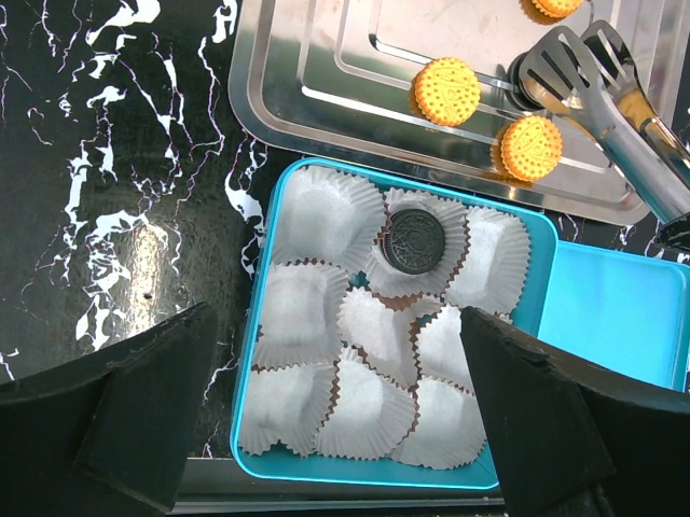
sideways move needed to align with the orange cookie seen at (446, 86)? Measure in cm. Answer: Right 7.1cm
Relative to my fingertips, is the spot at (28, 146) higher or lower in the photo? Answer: Higher
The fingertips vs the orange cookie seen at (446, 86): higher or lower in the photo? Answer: Lower
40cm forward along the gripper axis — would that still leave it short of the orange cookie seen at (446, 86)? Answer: No
